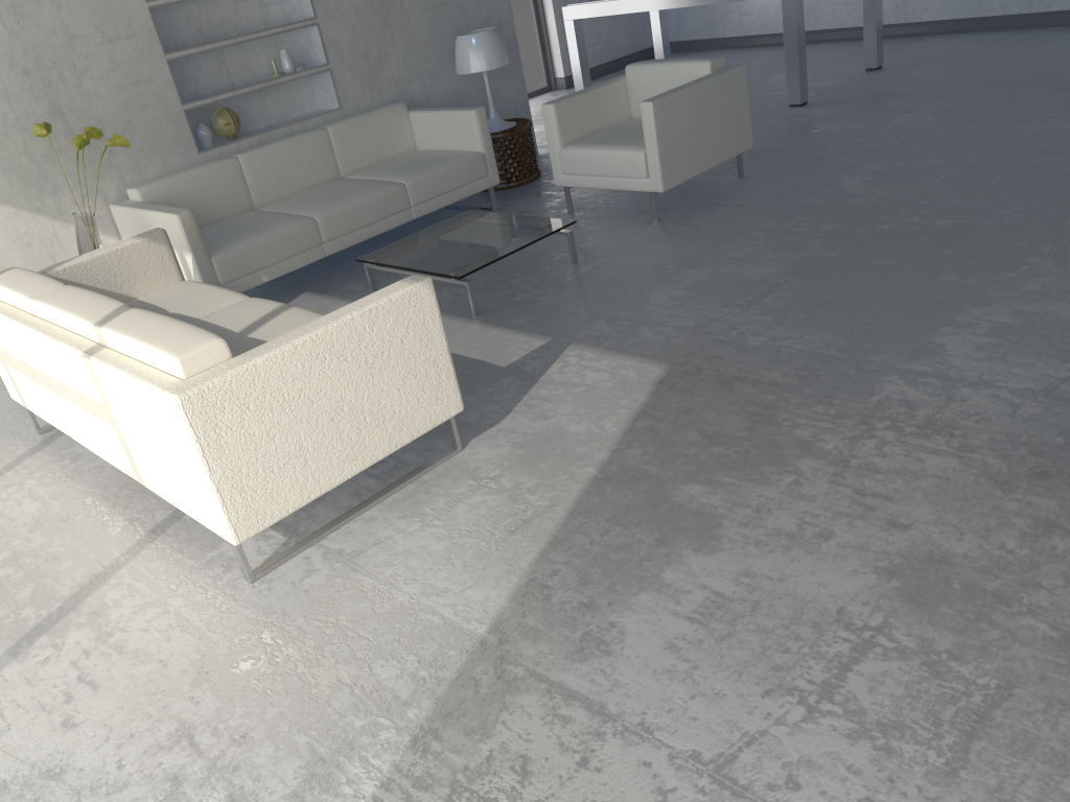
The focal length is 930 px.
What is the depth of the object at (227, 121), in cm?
511.0
